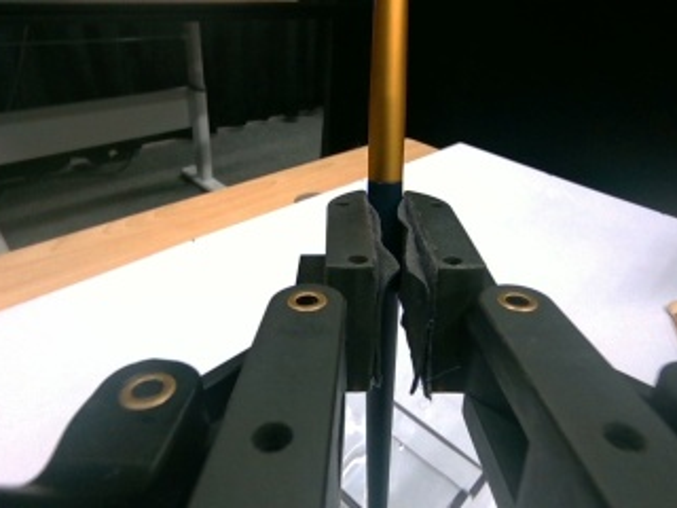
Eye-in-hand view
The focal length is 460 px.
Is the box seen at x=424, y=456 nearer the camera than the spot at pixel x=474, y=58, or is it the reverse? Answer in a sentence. Between the spot at pixel x=474, y=58 and the box seen at x=424, y=456, the nearer to the camera turns out to be the box seen at x=424, y=456.
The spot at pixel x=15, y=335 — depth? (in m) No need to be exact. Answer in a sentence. The camera is separated from the spot at pixel x=15, y=335 by 0.27 m.
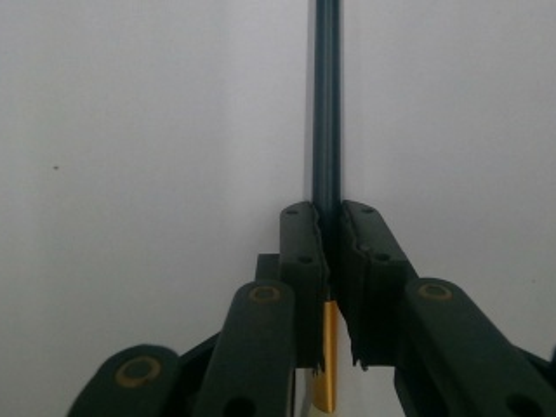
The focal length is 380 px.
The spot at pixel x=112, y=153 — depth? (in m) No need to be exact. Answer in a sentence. The camera is separated from the spot at pixel x=112, y=153 by 0.11 m.
